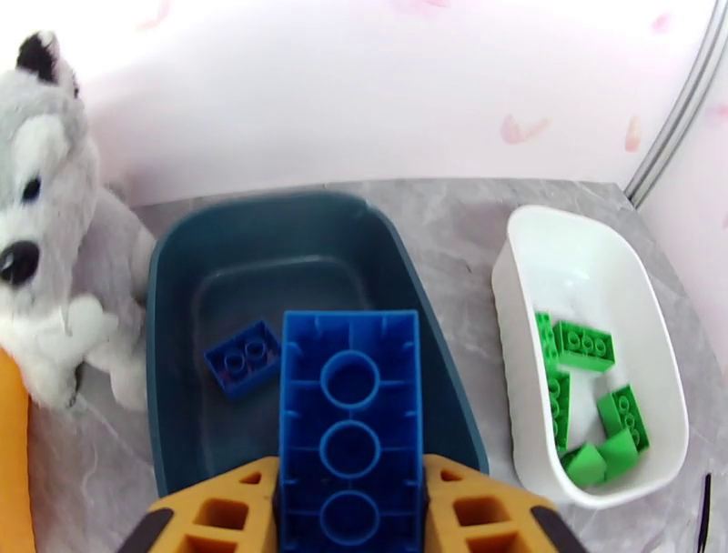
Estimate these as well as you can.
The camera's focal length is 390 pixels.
Is it the case that the point at (130, 427) is closer to the camera than the point at (278, 315)? (Y/N)

Y

Where along the depth axis is the point at (192, 220), counting from the camera? (in cm) Number only.

24.2

How much distance separates the camera from the point at (149, 39)? (in cm) Number only.

20.5

What's the depth of the point at (291, 20) in this frame? (in cm) Number only.

22.8

